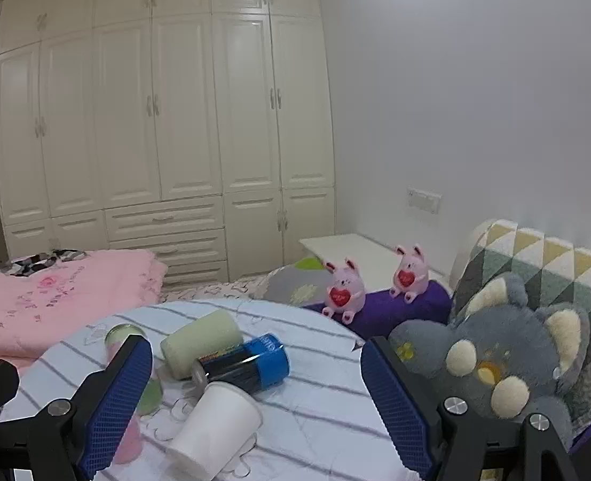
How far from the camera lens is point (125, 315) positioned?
57.2cm

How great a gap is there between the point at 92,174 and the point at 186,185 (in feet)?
2.102

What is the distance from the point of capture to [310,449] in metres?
0.294

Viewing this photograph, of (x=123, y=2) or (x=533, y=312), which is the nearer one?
(x=533, y=312)

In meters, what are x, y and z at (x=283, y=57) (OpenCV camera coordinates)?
(-0.048, -1.254, 2.011)

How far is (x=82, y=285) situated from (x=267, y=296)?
813 millimetres

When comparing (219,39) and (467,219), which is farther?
(219,39)

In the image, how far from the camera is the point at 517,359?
57.5 centimetres

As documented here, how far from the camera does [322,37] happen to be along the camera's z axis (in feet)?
6.728

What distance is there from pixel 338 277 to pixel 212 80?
1.662m

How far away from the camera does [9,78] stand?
1390 mm

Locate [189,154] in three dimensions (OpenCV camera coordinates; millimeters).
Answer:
(-668, -559, 1979)

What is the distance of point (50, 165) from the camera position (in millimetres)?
1668

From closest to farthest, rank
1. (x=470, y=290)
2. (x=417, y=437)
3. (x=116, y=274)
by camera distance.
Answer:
(x=417, y=437) < (x=470, y=290) < (x=116, y=274)

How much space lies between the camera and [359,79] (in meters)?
1.779

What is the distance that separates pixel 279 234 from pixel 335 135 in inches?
31.40

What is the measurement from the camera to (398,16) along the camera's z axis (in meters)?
1.291
